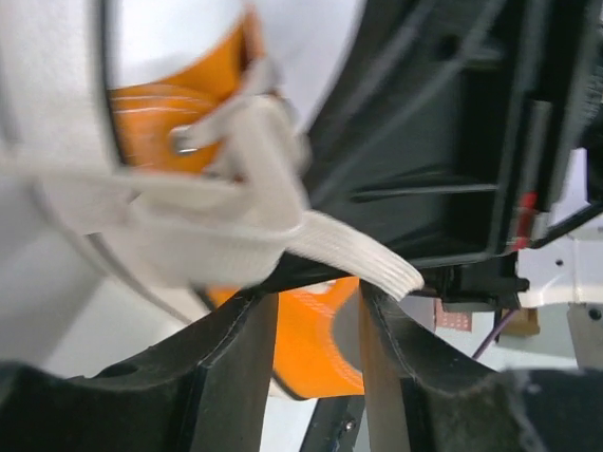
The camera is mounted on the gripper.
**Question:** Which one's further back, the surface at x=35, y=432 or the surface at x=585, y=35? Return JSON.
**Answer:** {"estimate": "surface at x=585, y=35"}

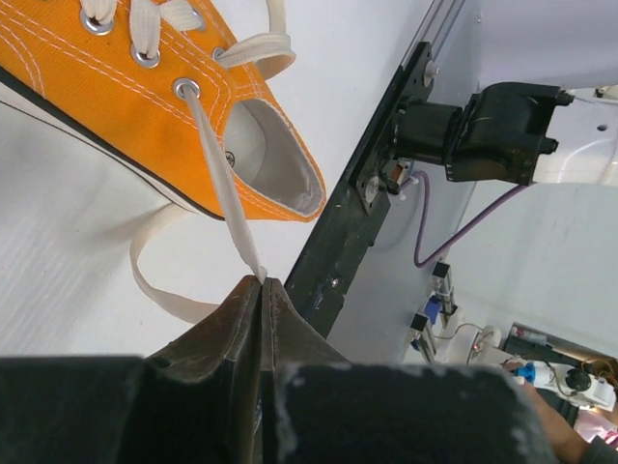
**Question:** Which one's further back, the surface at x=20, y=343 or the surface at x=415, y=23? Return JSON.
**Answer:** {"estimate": "surface at x=415, y=23"}

